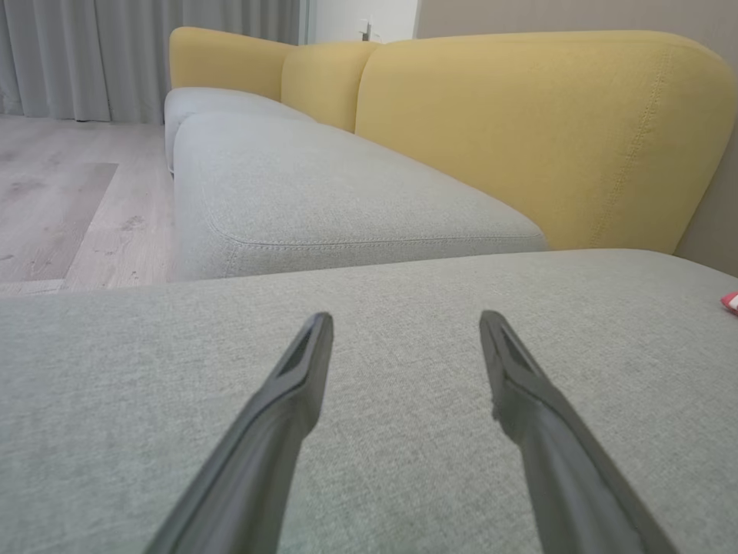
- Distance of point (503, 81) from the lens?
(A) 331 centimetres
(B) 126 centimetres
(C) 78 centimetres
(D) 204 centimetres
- C
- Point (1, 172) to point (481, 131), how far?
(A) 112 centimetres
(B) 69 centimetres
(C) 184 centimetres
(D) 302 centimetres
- C
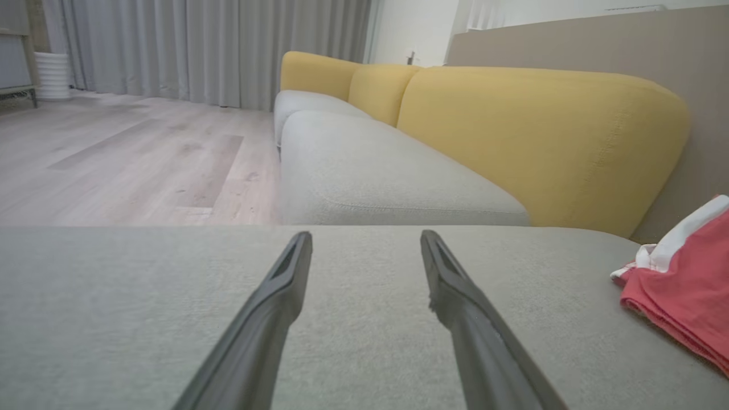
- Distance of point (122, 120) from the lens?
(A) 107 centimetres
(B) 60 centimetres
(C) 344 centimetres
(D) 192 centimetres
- D
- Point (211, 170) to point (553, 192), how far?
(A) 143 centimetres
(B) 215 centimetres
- A
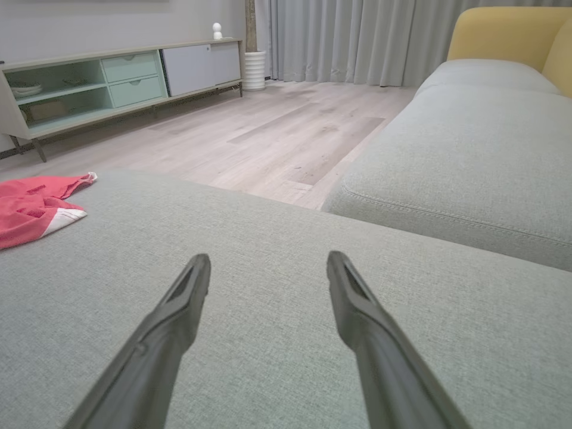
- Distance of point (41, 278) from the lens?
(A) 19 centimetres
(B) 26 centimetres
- B
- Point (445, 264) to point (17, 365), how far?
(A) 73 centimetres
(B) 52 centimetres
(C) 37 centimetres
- C
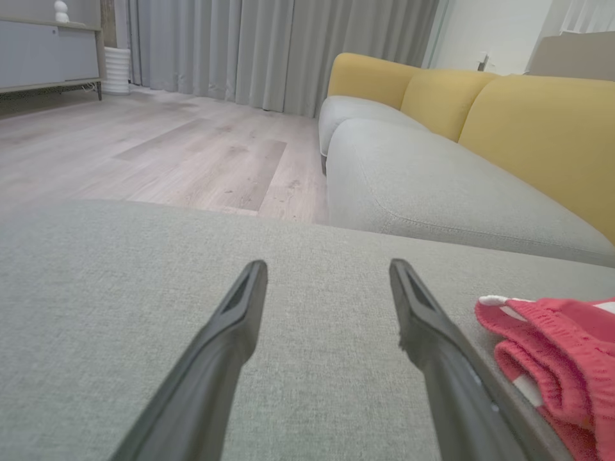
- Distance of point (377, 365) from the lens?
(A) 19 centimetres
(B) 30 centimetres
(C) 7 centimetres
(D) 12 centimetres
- A
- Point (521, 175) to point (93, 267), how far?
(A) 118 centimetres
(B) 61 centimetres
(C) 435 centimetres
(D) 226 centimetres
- A
